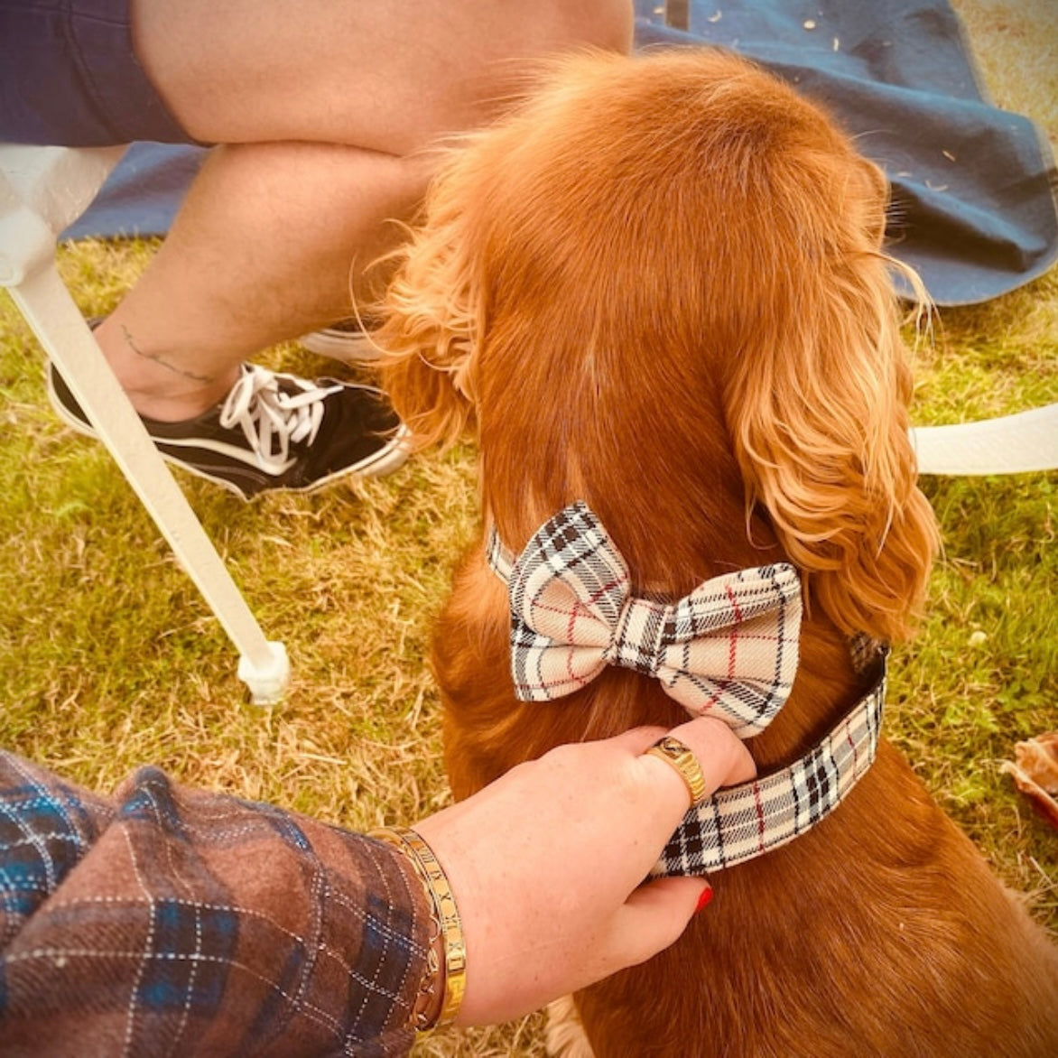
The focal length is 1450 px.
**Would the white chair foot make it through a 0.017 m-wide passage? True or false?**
False

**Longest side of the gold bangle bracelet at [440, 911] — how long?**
Based on the photo, the length of the gold bangle bracelet at [440, 911] is estimated at 0.062 m.

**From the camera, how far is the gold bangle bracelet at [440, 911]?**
The gold bangle bracelet at [440, 911] lies at roughly 0.465 m from the camera.

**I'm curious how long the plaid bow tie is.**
In the real world, the longest dimension of the plaid bow tie is about 0.111 m.

